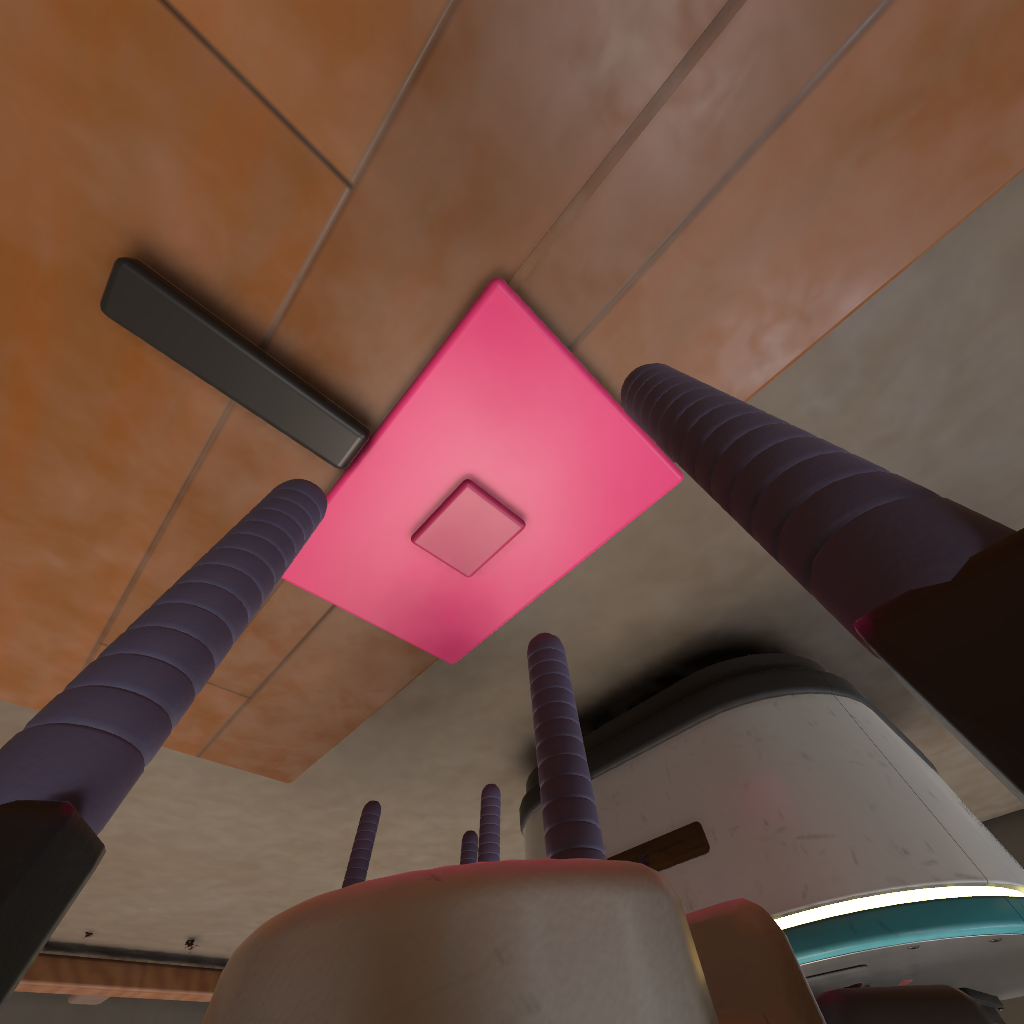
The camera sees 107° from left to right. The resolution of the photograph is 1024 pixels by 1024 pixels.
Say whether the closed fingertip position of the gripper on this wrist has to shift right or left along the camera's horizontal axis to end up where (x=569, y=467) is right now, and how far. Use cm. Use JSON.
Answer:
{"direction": "right", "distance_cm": 4.6}

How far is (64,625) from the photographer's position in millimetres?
337

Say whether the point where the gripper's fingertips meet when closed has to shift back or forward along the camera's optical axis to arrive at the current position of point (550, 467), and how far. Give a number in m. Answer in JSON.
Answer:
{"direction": "forward", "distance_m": 0.128}

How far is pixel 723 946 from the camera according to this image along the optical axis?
0.043 m

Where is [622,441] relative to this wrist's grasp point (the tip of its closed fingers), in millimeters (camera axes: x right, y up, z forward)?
(82, 53, 121)

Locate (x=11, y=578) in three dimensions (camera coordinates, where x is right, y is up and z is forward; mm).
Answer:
(-407, -54, 308)

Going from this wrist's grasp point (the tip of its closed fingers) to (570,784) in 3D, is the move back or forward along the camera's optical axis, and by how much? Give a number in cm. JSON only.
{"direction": "back", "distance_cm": 2.5}

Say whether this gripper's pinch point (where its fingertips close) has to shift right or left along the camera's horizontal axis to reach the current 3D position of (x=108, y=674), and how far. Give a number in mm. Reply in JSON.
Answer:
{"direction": "left", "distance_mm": 60}

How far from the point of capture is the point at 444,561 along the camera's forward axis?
297 mm

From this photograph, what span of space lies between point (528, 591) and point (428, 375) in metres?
0.193

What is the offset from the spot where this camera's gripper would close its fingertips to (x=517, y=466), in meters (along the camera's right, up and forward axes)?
(0.009, 0.036, 0.126)

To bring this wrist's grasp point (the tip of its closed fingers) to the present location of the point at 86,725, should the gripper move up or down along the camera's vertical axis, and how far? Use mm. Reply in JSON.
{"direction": "down", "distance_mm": 27}

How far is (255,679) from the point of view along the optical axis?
389 mm

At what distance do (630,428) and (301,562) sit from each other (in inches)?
10.63

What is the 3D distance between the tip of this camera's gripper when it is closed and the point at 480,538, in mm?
148

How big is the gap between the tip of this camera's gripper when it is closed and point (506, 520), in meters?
0.139

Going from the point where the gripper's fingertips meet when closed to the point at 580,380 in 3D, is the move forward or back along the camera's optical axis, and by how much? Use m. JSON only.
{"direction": "forward", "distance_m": 0.098}

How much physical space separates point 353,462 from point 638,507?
21.1 centimetres

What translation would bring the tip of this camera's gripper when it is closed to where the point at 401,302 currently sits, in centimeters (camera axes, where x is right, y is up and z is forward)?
(-5.9, 12.6, 8.0)

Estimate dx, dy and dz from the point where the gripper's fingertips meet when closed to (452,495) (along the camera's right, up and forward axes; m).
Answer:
(-0.037, 0.016, 0.128)
